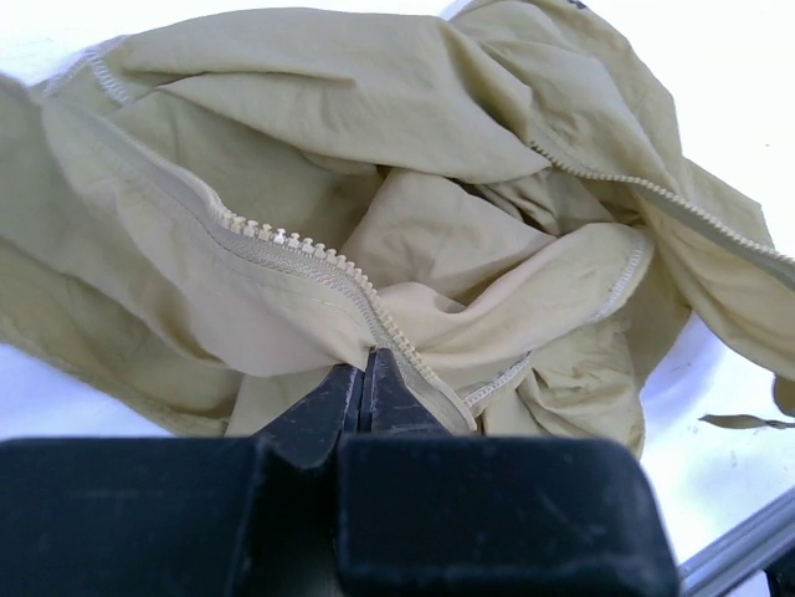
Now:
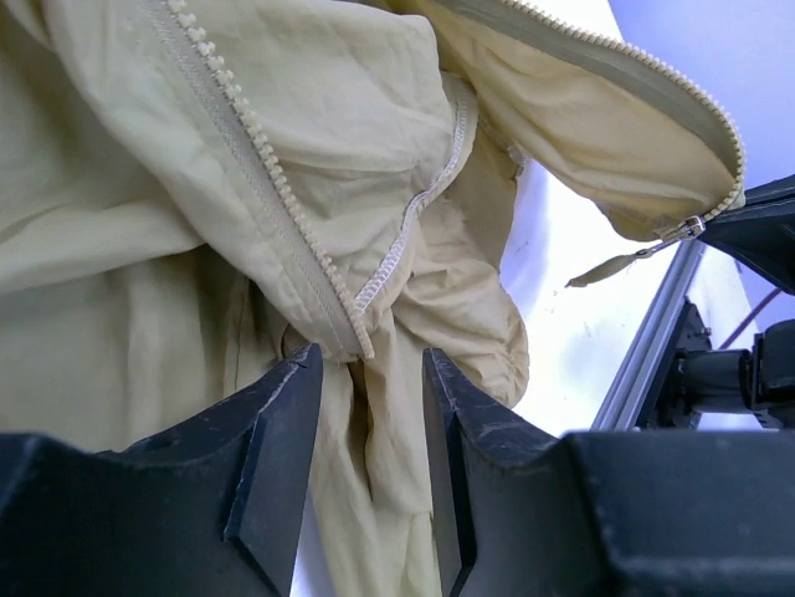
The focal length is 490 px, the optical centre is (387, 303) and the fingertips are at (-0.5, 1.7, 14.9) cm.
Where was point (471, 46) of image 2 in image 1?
[659, 221]
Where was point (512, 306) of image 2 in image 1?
[640, 418]
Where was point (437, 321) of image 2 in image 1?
[560, 420]
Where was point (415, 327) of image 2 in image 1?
[541, 419]
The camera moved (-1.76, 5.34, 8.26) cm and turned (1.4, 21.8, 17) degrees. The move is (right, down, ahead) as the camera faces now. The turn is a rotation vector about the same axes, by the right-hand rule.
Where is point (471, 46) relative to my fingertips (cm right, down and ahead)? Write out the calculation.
Same point in image 1: (659, 221)
Lens distortion: small
With the camera's turn undone = (659, 221) rotated by (-1.4, -21.8, -17) degrees = (422, 200)
Shift in y = 200 - 46 = 154 px
Pixels from centre = 200 - 303 = -103 px
Depth = (focal length * move down - pixels from centre * move ahead) / shift = (490 * 5.34 - (-103) * 8.26) / 154 = (2616.6 - (-850.78)) / 154 = 3467.38 / 154 = 22.5 cm
Right of the camera = (x - centre x) * depth / focal length = (471 - 387) * 22.5 / 490 = 3.9 cm
Down from the camera = (y - centre y) * depth / focal length = (46 - 303) * 22.5 / 490 = -11.8 cm
From the fingertips = (right, down, depth) - fingertips = (3.9, -11.8, 22.5) - (-0.5, 1.7, 14.9) = (4.4, -13.5, 7.6) cm
Is that point where the fingertips would close? no
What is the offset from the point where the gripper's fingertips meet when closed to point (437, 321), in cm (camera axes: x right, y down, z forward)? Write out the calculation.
Same point in image 1: (560, 420)
Lens distortion: small
With the camera's turn undone = (560, 420) rotated by (-1.4, -21.8, -17) degrees = (396, 399)
Shift in y = 399 - 321 = 78 px
Pixels from centre = 399 - 303 = 96 px
Depth = (focal length * move down - pixels from centre * move ahead) / shift = (490 * 5.34 - 96 * 8.26) / 78 = (2616.6 - 792.96) / 78 = 1823.64 / 78 = 23.4 cm
Right of the camera = (x - centre x) * depth / focal length = (437 - 387) * 23.4 / 490 = 2.4 cm
Down from the camera = (y - centre y) * depth / focal length = (321 - 303) * 23.4 / 490 = 0.9 cm
From the fingertips = (right, down, depth) - fingertips = (2.4, 0.9, 23.4) - (-0.5, 1.7, 14.9) = (2.9, -0.8, 8.5) cm
Is that point where the fingertips would close? no
